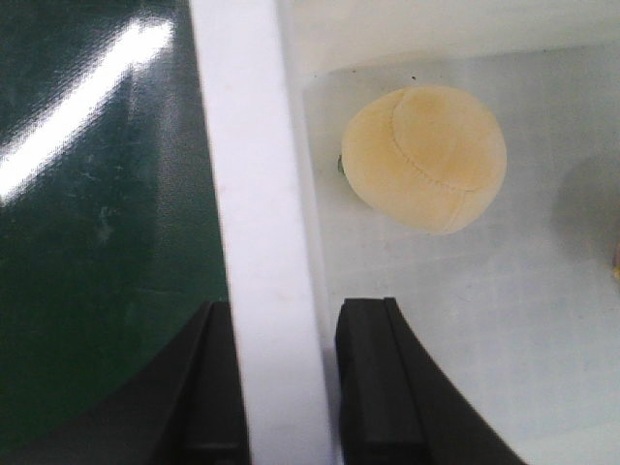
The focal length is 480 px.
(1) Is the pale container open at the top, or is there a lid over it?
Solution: Open, with no lid over it
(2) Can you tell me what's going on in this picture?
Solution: A camera looks down past two black gripper fingers at the pale rim of a container. Inside the container is a rounded, peach-coloured object with a seam across it, and part of another yellowish thing shows at the right edge. To the left is a shiny dark green surface with a bright streak of reflected light.
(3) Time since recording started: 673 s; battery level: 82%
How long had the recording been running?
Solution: 673 s
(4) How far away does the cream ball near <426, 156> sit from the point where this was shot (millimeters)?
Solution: 233
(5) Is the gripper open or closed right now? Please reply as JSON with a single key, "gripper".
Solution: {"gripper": "open"}
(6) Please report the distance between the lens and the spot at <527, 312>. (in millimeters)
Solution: 317
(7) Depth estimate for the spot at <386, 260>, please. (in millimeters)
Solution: 301
